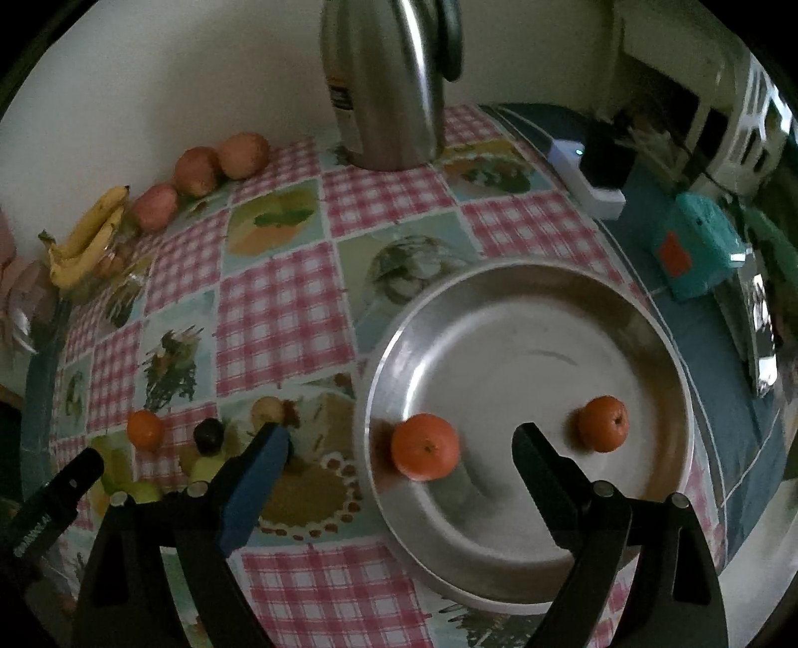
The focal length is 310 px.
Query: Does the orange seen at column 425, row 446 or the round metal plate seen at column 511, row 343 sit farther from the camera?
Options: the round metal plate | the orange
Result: the round metal plate
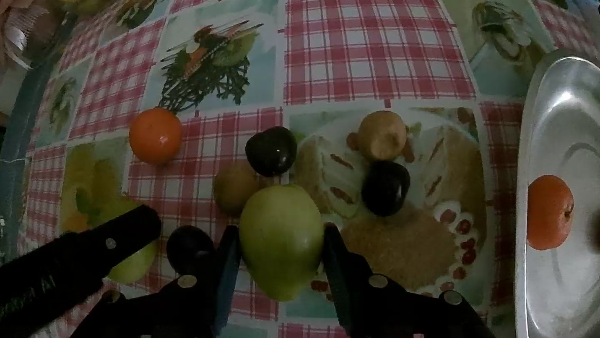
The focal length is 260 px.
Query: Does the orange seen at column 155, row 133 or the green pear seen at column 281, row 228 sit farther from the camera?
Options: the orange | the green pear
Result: the orange
